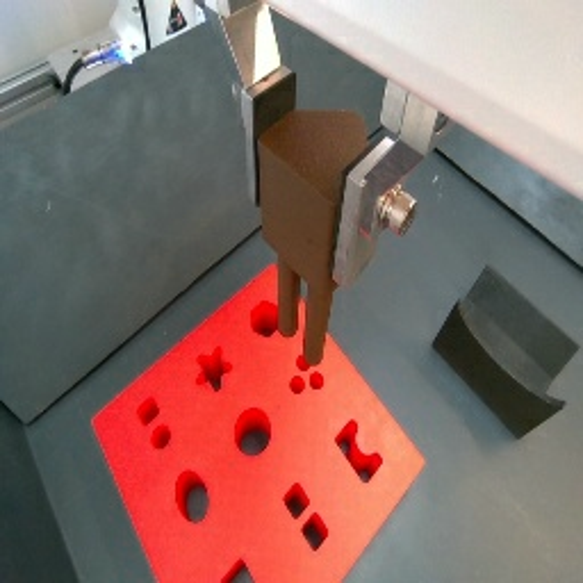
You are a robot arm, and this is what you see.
Input: What distance separates the red block at pixel (251, 445) from the camera in cm? Number only.
Output: 38
Input: What's the distance from my viewpoint to point (153, 488) in cm? Number only.
Output: 32
Input: Give me the depth of point (192, 438). Give it in cm. Number only.
Output: 34
Input: quick check: point (92, 499) or point (256, 222) closer to cam?
Output: point (92, 499)
Input: Which is farther away in this picture, point (326, 290) or point (244, 299)?
Output: point (244, 299)
Input: How far does point (119, 74) lie from the point of view of this shot in cm? Number only.
Output: 40
